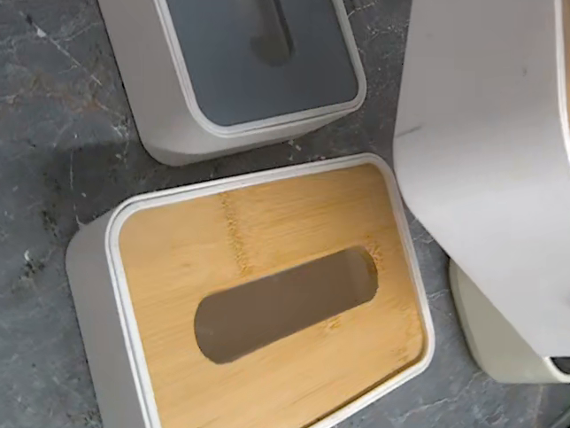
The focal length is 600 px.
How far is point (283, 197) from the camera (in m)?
0.30
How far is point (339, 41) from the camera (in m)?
0.35
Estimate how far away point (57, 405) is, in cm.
27.1
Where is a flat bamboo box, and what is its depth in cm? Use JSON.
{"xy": [265, 326], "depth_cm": 28.2}
